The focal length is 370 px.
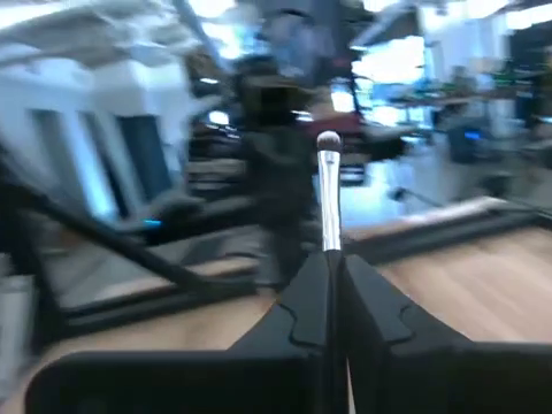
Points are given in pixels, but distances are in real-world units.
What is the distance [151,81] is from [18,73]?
4.675ft

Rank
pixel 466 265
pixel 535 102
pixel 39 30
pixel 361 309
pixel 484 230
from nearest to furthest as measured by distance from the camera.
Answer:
pixel 361 309
pixel 466 265
pixel 484 230
pixel 535 102
pixel 39 30

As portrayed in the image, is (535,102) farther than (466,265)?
Yes

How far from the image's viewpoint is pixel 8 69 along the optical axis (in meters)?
4.390

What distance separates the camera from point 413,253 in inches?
21.08

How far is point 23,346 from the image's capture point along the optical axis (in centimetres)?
47.9

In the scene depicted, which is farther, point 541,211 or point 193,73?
point 193,73

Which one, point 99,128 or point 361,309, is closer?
point 361,309

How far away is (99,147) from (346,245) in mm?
4795

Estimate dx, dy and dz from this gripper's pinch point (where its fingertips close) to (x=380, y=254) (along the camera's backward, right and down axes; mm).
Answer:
(-430, 136, 50)

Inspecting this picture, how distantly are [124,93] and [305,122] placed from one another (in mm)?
4915

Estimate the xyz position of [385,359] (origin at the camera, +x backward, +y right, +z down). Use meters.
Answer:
(-0.062, 0.019, 0.026)

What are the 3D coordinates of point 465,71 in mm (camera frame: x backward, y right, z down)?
(-4187, 2185, -1559)

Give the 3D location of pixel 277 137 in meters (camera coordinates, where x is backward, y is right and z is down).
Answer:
(-0.349, 0.002, -0.065)

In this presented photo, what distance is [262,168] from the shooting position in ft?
1.135

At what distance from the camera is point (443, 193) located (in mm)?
3194

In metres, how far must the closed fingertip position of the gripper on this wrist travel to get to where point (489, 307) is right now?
0.347

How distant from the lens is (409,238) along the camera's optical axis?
563 millimetres

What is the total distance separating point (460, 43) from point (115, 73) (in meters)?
4.199

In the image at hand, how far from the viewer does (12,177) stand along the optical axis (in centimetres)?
49.2

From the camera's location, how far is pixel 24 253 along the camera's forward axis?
1.662 feet

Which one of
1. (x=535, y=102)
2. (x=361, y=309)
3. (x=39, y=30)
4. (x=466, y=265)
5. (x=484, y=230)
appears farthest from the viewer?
(x=39, y=30)

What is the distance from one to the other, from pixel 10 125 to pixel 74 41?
1.222 m

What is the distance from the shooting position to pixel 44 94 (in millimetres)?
4544

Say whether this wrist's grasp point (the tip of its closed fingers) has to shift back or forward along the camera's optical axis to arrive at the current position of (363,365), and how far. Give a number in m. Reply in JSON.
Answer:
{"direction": "back", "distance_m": 0.035}

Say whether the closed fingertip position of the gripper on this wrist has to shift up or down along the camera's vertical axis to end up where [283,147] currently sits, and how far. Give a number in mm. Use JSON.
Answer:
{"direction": "up", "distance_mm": 73}

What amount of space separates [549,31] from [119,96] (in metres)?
4.970
